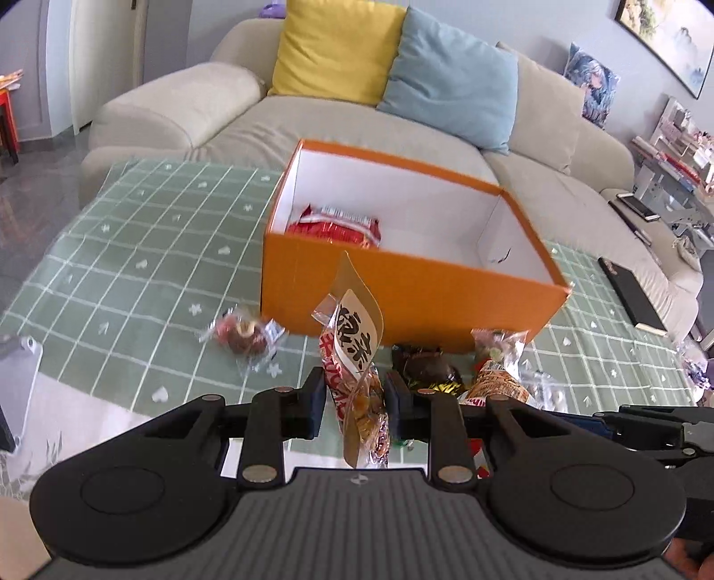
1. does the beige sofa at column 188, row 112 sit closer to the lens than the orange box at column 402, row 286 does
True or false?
False.
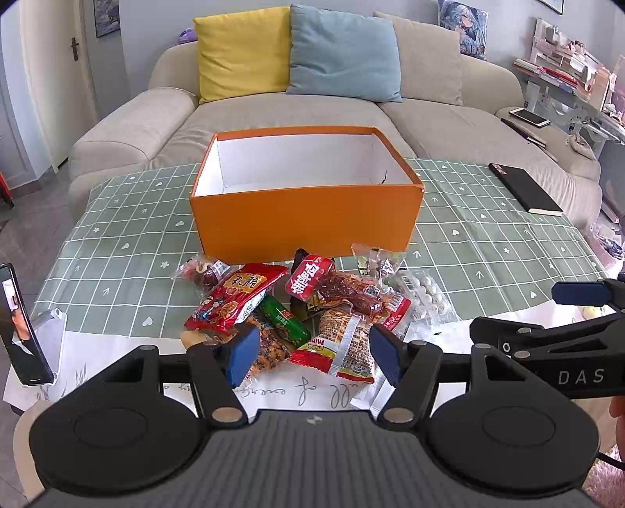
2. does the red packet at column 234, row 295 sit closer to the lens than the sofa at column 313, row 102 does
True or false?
True.
